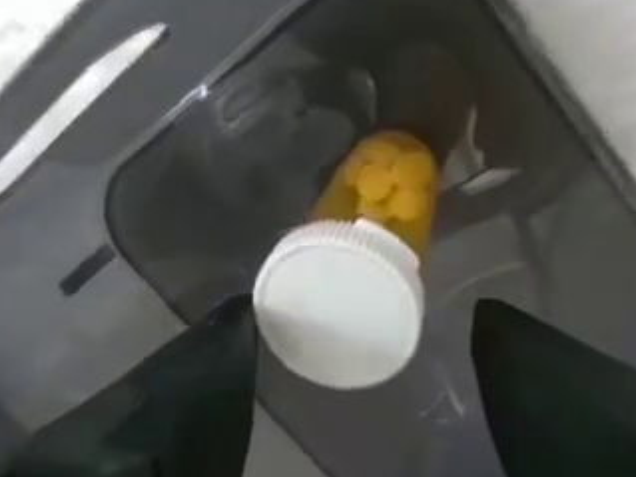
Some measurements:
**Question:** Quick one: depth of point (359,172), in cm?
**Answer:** 13.3 cm from the camera.

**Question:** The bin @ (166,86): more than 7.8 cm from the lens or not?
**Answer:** Yes.

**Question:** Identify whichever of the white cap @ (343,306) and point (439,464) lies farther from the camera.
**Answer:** My answer is point (439,464).

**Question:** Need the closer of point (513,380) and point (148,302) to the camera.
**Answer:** Point (513,380) is closest.

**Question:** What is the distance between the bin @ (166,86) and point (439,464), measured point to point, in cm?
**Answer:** My estimate is 14.0 cm.

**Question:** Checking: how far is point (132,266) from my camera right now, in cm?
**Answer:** About 19.5 cm.

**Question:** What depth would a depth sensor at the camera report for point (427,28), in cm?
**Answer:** Somewhere near 14.6 cm.

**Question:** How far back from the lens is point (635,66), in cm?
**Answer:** About 14.4 cm from the camera.

